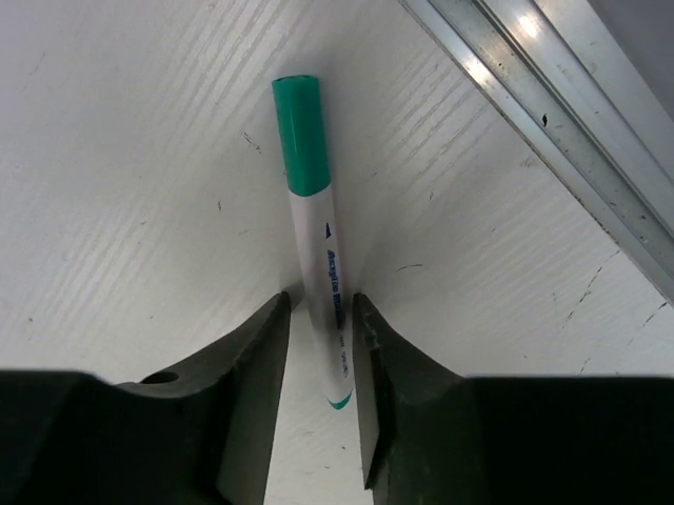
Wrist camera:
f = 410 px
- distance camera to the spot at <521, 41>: 10.6 centimeters.
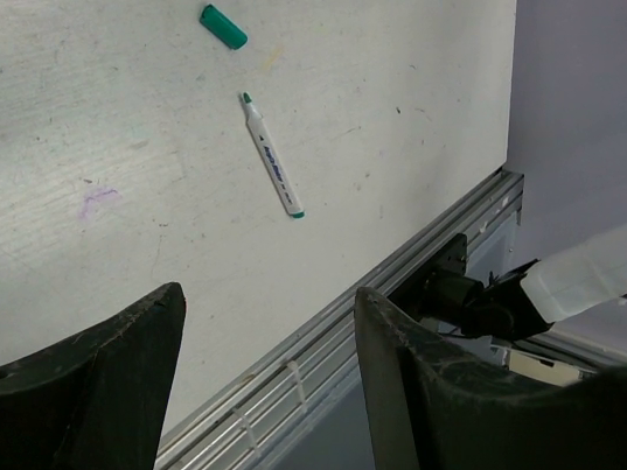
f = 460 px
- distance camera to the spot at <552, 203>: 73.9 centimeters.
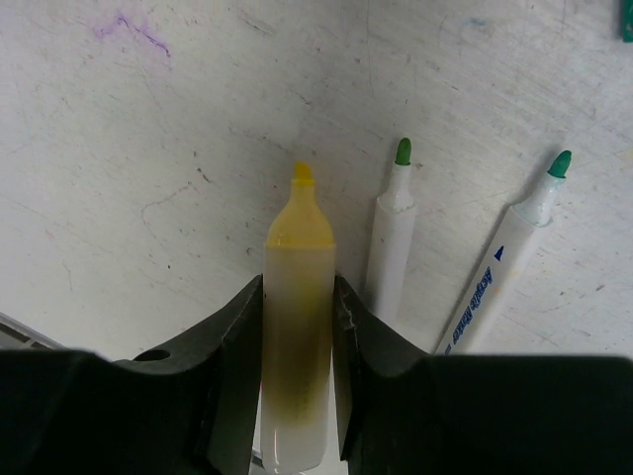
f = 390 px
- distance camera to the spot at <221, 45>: 11.4 centimeters.
